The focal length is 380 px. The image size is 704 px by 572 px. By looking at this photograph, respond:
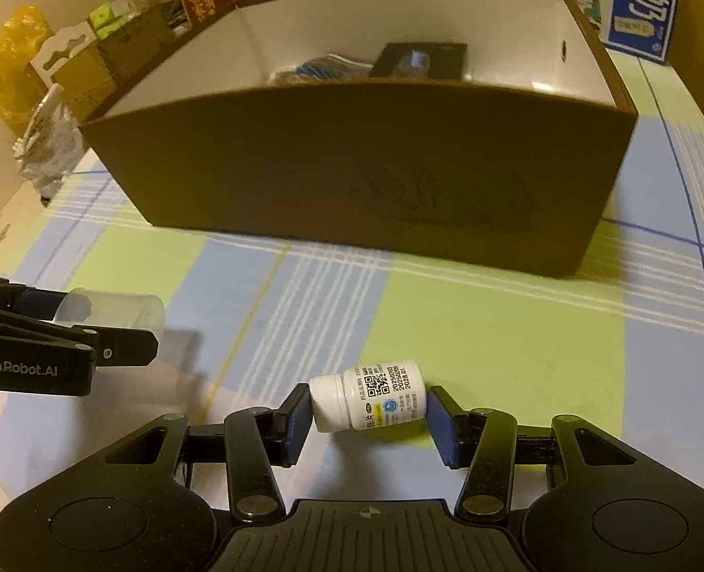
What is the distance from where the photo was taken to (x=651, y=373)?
164 mm

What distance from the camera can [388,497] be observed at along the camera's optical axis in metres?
0.163

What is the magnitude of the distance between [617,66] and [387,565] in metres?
0.544

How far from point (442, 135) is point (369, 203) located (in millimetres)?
64

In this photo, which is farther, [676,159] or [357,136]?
[676,159]

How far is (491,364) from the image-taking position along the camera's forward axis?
19.0 centimetres

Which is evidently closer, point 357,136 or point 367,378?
point 367,378

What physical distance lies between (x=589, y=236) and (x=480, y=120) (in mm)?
88

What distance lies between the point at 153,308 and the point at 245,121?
0.384 ft

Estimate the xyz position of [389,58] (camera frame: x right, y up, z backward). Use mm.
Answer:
(32, 207, -305)

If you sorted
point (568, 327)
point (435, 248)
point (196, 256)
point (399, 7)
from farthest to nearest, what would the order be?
point (399, 7)
point (196, 256)
point (435, 248)
point (568, 327)

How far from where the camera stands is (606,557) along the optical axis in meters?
0.036

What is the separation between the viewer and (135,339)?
0.168m

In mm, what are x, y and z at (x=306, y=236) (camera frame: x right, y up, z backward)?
(-31, 33, -255)

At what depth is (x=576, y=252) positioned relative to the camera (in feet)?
0.608

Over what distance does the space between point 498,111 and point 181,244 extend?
25.1cm

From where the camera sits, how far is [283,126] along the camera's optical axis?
0.177 metres

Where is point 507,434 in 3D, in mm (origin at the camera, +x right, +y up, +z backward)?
(36, -35, -80)

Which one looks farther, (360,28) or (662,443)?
(360,28)

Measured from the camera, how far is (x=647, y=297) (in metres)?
0.188

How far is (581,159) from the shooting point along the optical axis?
13.7cm

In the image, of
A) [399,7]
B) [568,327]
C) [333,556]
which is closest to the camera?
[333,556]
